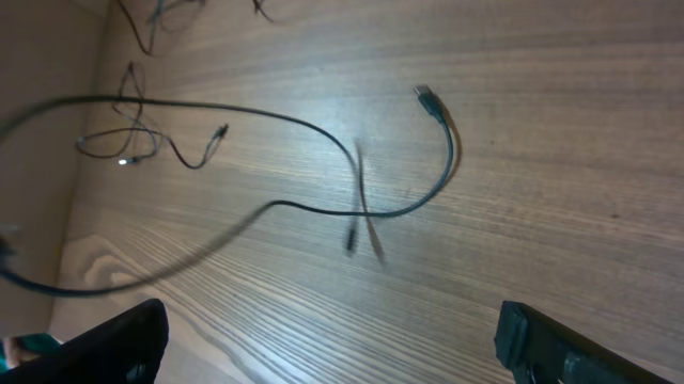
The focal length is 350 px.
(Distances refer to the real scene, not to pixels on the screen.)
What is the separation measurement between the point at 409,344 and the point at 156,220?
0.444 meters

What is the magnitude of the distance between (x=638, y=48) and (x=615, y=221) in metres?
0.136

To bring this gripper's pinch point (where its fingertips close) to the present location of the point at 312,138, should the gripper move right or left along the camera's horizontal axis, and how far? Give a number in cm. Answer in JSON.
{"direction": "left", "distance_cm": 3.1}

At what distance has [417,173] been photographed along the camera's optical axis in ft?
1.144

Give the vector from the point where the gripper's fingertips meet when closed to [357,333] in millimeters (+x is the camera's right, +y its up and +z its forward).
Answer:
(20, -115, 270)

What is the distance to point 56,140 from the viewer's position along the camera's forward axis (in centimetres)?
68.9

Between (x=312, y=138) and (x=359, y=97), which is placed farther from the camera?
(x=312, y=138)

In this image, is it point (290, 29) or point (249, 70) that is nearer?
point (290, 29)

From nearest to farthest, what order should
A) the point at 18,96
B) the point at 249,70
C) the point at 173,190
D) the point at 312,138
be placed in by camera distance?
the point at 312,138, the point at 249,70, the point at 173,190, the point at 18,96

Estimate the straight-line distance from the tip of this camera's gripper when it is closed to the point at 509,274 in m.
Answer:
0.254

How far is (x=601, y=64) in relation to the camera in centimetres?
27.9

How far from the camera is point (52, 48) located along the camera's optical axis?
2.177ft

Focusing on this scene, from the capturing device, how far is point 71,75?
0.694 metres

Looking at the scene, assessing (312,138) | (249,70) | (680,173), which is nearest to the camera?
(680,173)

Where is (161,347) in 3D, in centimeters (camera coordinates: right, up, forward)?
(-4.7, -4.2, 9.2)

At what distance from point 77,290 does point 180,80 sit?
1.539 feet

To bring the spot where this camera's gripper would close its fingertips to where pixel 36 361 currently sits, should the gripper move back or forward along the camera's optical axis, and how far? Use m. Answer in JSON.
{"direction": "back", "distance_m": 0.034}

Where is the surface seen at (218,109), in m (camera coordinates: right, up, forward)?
(-0.177, 0.122, 0.512)

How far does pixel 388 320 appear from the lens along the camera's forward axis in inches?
13.73

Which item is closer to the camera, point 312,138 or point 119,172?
point 312,138

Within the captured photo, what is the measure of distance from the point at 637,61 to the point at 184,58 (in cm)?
58.5

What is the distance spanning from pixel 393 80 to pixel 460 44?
0.073 meters

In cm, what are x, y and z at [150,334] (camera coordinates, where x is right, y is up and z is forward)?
(-4.7, -3.5, 8.5)

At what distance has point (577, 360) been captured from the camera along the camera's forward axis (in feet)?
0.217

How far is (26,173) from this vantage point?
0.660 meters

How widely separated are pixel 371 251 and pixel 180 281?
322 millimetres

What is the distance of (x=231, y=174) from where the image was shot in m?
0.485
